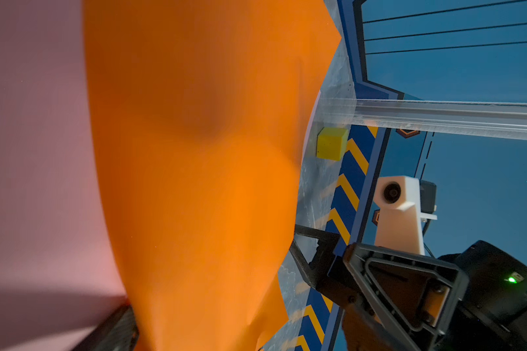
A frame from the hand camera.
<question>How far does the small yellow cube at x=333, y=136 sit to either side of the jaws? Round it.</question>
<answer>11 centimetres right</answer>
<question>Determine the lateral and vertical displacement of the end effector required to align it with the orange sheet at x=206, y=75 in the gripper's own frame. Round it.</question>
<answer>1 centimetre left, 9 centimetres up</answer>
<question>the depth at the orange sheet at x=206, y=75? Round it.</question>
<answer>9 centimetres</answer>
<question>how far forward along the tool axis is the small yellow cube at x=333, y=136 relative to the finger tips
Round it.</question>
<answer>21 centimetres</answer>
